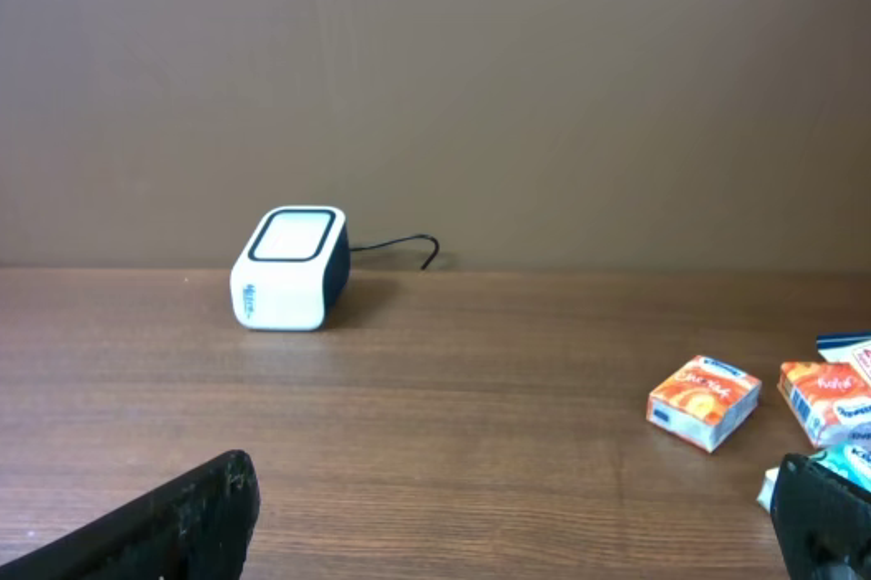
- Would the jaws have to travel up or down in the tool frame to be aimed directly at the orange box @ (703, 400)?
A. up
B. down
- B. down
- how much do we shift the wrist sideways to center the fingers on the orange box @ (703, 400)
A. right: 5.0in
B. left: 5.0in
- A. right: 5.0in
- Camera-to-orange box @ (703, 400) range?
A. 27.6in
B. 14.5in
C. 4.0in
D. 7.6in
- B. 14.5in
